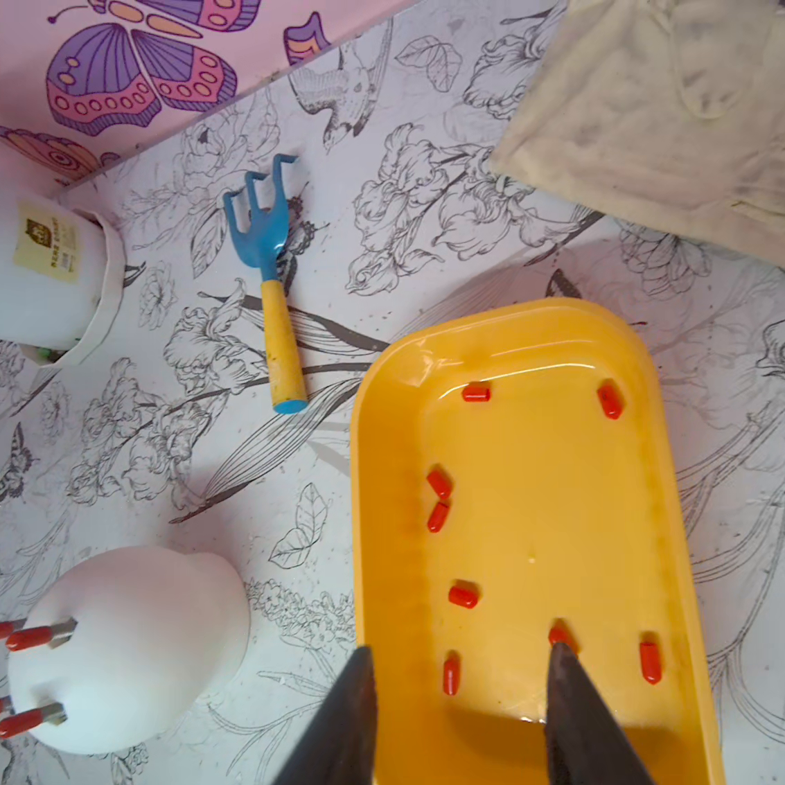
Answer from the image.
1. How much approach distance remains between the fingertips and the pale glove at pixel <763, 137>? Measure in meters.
approximately 0.235 meters
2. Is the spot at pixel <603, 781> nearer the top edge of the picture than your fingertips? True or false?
false
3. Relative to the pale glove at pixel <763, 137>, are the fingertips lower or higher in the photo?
lower
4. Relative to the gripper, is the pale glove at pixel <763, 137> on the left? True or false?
false
